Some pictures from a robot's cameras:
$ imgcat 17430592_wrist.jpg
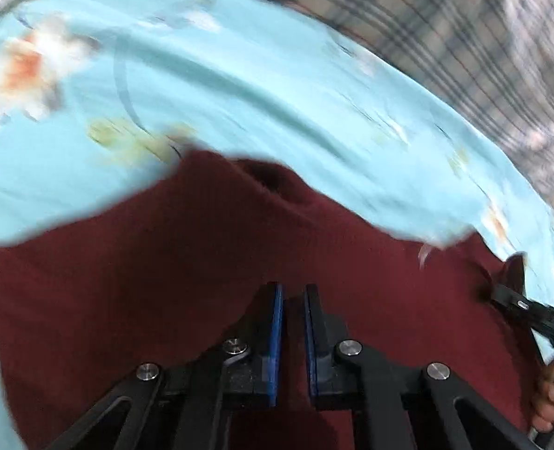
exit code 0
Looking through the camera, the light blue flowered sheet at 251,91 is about 212 millimeters away.
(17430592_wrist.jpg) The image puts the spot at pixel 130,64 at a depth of 168 millimeters.
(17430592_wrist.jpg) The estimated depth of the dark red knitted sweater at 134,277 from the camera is 120 millimeters.
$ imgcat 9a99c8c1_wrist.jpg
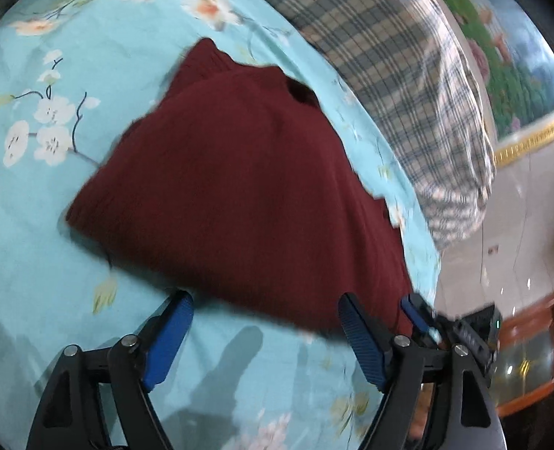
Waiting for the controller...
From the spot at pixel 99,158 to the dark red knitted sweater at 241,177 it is 87 millimeters.
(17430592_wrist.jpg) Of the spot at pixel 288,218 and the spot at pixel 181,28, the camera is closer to the spot at pixel 288,218.
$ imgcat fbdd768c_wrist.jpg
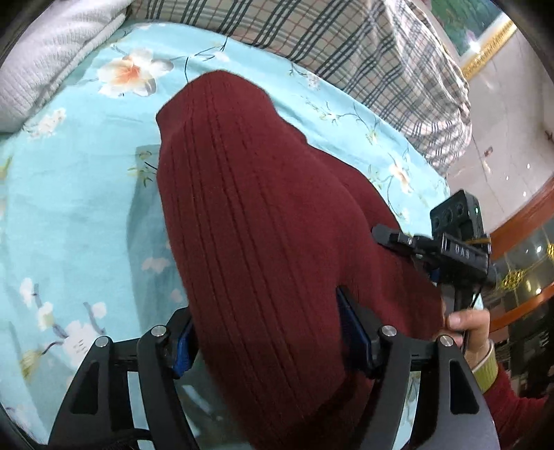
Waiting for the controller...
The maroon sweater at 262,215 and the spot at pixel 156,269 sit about 91 millimeters from each other.
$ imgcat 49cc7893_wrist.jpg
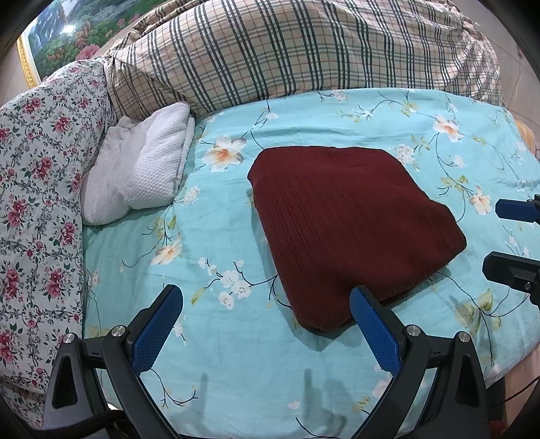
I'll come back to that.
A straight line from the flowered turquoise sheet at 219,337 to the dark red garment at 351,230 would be 203 millimeters long.
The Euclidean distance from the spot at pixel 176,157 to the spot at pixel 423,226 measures 487 millimeters.
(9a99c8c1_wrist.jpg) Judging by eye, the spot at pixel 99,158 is 94 millimeters from the camera.
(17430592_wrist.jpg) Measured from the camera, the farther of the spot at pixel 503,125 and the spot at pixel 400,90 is the spot at pixel 503,125.
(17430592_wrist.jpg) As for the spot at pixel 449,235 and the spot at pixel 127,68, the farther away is the spot at pixel 449,235.
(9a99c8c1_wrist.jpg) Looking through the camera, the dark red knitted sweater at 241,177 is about 138 millimeters away.
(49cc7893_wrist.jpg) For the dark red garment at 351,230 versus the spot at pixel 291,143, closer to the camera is the dark red garment at 351,230.
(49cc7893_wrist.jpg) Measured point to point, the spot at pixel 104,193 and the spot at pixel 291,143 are 448 millimeters apart.
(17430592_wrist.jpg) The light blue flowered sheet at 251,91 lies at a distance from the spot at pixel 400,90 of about 223 millimeters.
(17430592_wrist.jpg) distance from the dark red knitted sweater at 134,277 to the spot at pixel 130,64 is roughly 155 millimeters
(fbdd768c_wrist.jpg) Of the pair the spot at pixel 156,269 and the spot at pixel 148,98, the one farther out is the spot at pixel 148,98.
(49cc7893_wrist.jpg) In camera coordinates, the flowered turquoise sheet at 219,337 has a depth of 232 millimeters.
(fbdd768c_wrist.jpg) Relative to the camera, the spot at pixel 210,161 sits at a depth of 90 millimeters.
